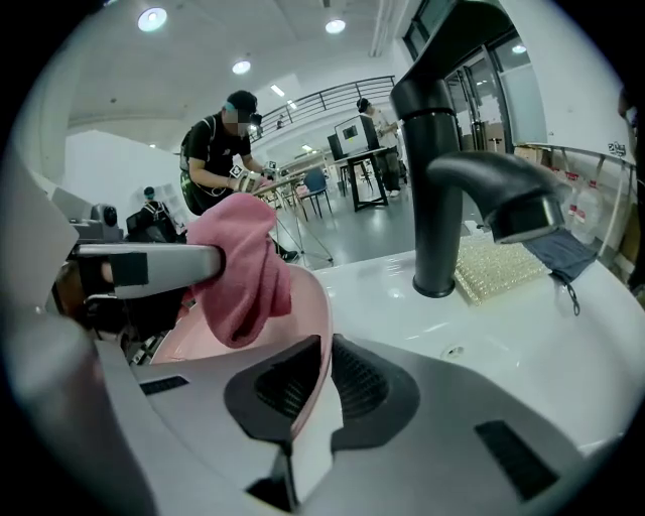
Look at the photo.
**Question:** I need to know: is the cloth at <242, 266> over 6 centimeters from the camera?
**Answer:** Yes

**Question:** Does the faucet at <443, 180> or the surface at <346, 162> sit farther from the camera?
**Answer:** The surface at <346, 162>

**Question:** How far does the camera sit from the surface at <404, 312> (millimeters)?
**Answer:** About 136 millimeters

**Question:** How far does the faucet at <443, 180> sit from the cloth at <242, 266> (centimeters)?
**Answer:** About 15.0 centimeters

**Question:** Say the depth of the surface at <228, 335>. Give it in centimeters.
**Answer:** About 10.4 centimeters

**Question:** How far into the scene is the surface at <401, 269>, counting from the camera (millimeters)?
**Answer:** About 174 millimeters

